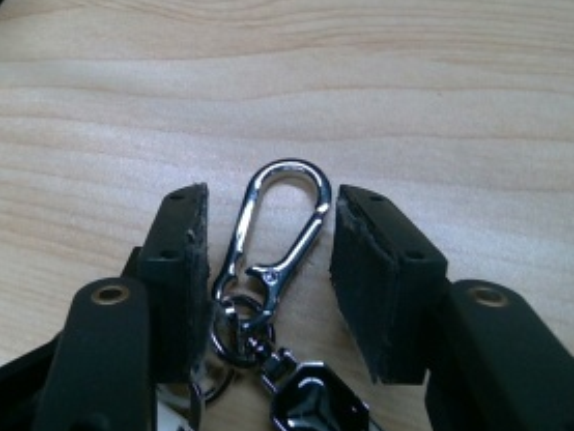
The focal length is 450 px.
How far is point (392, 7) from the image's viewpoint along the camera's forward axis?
0.467ft

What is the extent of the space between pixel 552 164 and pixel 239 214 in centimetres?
8.1

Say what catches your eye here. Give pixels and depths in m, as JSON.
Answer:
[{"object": "black emblem fob", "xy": [318, 411], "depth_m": 0.092}, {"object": "silver carabiner", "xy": [245, 226], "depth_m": 0.113}]

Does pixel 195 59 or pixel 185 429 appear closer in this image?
pixel 185 429

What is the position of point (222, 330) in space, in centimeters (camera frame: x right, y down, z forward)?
(-1.4, 2.4, 9.5)

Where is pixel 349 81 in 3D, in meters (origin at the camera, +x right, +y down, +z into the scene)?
(0.018, -0.039, 0.132)

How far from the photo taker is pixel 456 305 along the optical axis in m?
0.069

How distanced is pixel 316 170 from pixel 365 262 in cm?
4.2

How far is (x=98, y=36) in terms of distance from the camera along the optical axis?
13.8 cm

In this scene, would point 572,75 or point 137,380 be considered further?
point 572,75

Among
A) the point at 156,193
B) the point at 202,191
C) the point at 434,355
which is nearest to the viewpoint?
the point at 434,355

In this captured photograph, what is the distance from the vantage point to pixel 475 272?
112 millimetres

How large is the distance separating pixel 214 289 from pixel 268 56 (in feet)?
0.245

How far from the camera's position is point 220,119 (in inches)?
5.01

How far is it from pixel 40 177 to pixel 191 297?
0.074 m

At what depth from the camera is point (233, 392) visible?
10.0cm

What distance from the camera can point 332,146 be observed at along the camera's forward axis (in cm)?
12.4

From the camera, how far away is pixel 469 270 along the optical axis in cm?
11.2
